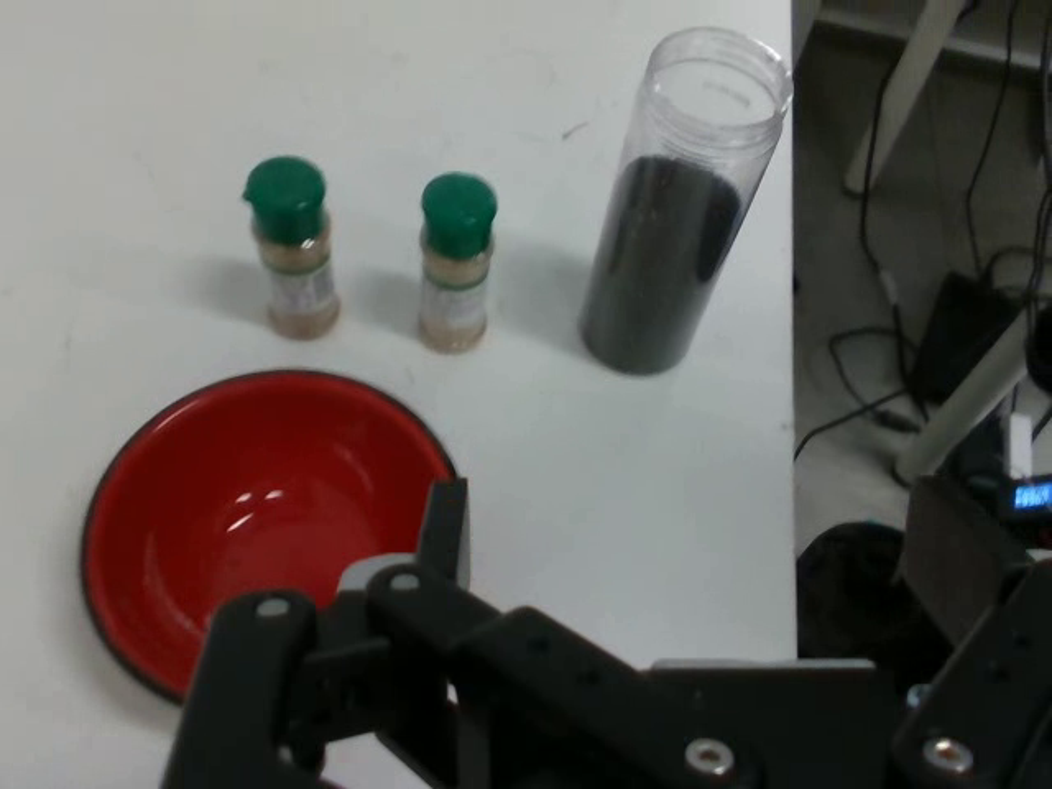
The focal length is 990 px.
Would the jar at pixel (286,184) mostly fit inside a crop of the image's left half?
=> yes
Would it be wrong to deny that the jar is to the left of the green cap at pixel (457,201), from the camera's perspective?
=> yes
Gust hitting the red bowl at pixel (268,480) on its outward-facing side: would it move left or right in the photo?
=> right
